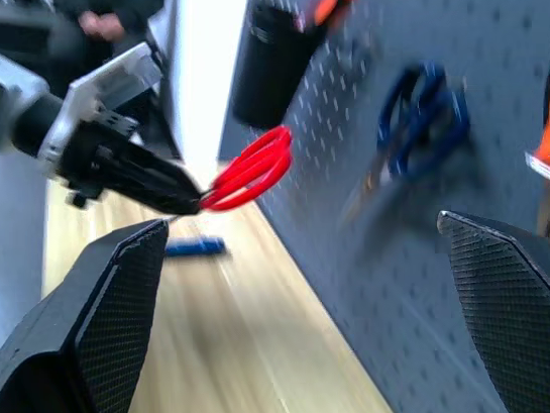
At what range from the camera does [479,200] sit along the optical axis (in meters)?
0.291

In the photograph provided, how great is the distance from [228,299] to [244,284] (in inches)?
1.30

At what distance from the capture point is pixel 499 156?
27.6 cm

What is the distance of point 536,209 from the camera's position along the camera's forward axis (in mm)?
254

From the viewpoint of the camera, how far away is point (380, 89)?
14.81 inches

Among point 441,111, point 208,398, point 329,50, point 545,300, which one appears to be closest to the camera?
point 545,300

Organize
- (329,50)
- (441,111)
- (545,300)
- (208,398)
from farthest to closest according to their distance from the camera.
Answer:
(329,50) → (208,398) → (441,111) → (545,300)

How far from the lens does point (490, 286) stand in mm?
84

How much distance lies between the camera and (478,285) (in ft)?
0.291

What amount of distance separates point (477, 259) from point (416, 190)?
0.267 m

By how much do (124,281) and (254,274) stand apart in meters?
0.422

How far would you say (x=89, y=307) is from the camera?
0.065 metres

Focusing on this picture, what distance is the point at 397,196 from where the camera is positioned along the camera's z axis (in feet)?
1.195

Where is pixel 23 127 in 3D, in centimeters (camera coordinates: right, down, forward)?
(-18.6, -5.9, 29.0)

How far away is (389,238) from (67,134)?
288 millimetres

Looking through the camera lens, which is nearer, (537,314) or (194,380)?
(537,314)

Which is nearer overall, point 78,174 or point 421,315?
point 78,174

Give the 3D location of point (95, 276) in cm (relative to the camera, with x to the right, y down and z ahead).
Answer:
(-3.1, 1.2, 6.9)

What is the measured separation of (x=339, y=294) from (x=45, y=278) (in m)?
0.317

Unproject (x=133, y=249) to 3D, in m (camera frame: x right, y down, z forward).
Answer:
(-0.028, 0.009, 0.079)

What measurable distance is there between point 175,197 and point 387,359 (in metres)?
0.264

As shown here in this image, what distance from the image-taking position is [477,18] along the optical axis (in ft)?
0.928

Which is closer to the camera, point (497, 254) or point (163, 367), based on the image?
point (497, 254)
